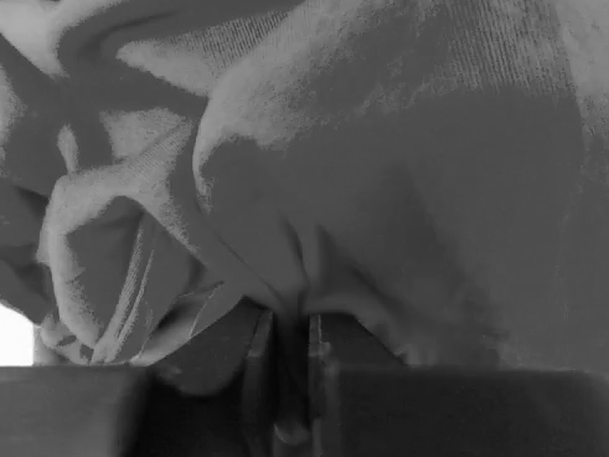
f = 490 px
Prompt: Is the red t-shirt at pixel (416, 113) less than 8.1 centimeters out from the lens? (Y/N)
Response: N

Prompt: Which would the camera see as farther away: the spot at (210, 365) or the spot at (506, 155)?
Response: The spot at (506, 155) is deeper.

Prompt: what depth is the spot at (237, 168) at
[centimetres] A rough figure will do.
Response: Close to 10 centimeters.

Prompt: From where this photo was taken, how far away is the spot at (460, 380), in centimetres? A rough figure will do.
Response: Somewhere near 3 centimeters.

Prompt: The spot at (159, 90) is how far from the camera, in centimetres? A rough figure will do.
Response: 12 centimeters.

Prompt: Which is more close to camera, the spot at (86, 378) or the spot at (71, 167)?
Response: The closer one is the spot at (86, 378).

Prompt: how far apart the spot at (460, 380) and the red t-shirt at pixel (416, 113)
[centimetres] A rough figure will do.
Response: My estimate is 8 centimeters.

